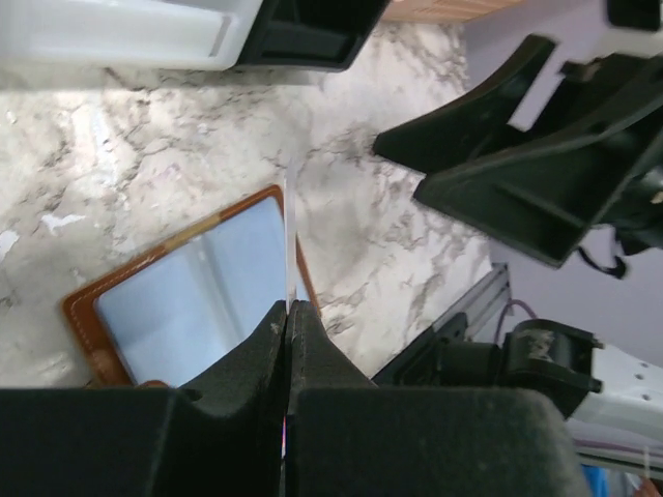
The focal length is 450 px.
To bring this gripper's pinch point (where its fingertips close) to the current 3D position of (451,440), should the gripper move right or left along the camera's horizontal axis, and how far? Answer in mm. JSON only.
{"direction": "right", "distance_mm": 22}

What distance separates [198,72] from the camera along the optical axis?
0.254 metres

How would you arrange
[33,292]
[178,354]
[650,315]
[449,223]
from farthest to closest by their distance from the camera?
[650,315]
[449,223]
[178,354]
[33,292]

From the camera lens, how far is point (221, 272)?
0.250 meters

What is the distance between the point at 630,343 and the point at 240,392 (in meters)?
0.767

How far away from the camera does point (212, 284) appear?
9.64 inches

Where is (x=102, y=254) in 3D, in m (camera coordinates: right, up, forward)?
(-0.106, -0.003, 0.201)

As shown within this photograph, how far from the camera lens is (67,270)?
18.8 centimetres

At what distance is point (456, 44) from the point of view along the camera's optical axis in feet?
2.075

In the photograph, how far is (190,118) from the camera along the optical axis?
9.70 inches

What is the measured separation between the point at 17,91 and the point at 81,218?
0.056 m

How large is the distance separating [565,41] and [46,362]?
2.302 ft

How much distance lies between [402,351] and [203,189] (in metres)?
0.275

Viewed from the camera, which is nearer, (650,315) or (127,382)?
(127,382)

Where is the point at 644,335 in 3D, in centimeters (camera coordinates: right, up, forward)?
(45.5, -12.8, 66.5)

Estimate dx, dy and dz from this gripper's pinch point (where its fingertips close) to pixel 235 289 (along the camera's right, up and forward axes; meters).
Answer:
(-0.042, -0.003, 0.110)

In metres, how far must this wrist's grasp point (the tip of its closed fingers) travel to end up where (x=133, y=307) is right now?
0.095

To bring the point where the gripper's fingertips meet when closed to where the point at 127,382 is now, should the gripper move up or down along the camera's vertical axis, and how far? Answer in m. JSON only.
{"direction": "down", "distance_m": 0.040}

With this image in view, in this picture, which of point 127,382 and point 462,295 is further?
point 462,295

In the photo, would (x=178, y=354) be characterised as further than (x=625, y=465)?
No

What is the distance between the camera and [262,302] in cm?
27.7

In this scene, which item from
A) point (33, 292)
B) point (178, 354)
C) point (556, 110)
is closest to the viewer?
point (33, 292)

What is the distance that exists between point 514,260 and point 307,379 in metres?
0.722

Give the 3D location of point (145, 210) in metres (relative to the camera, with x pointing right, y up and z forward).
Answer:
(-0.093, 0.019, 0.221)

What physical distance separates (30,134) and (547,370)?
420 millimetres

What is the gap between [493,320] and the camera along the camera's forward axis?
677mm

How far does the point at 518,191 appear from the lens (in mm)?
210
